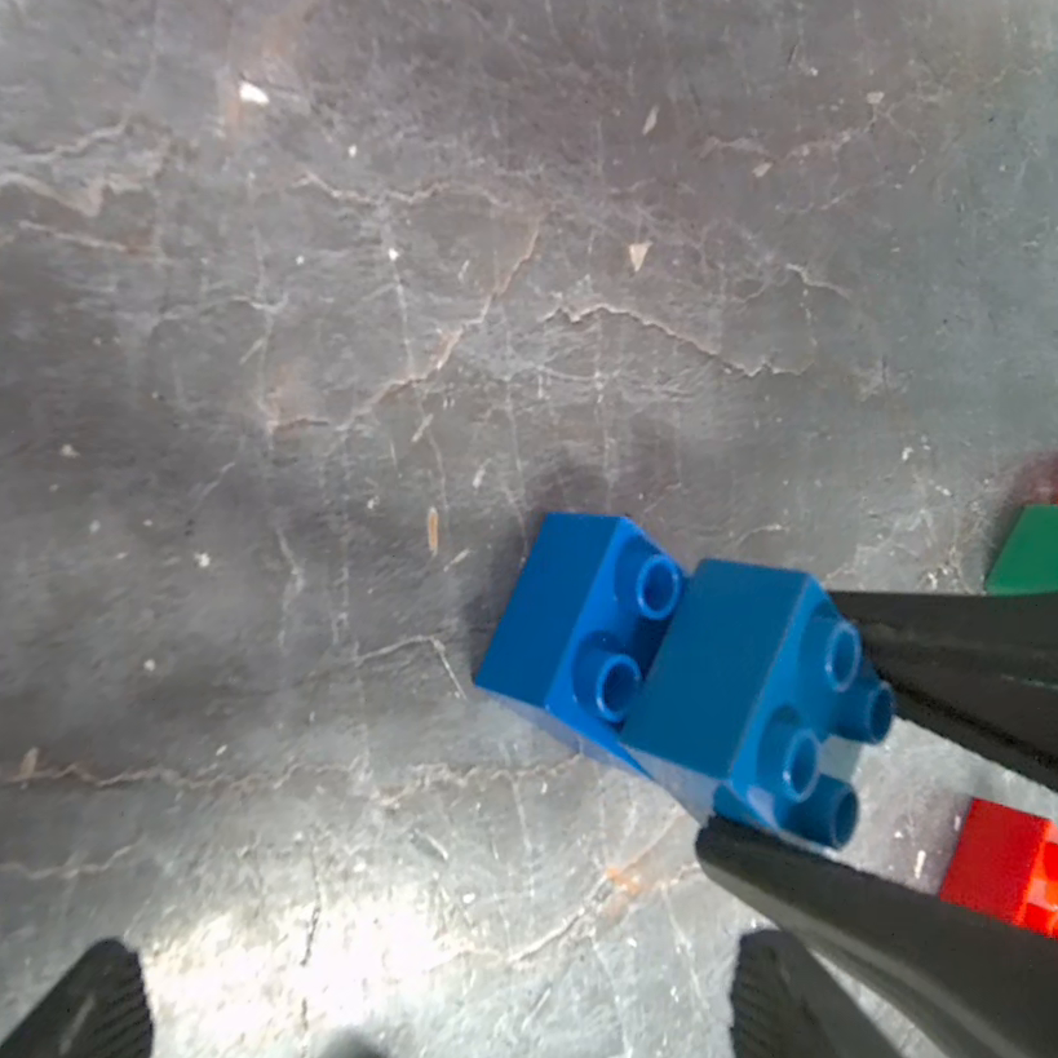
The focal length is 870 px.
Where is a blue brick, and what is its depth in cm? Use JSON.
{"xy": [600, 583], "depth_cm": 13.5}
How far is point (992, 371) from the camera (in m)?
0.24
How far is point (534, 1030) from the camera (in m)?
0.15
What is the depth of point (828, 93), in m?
0.20
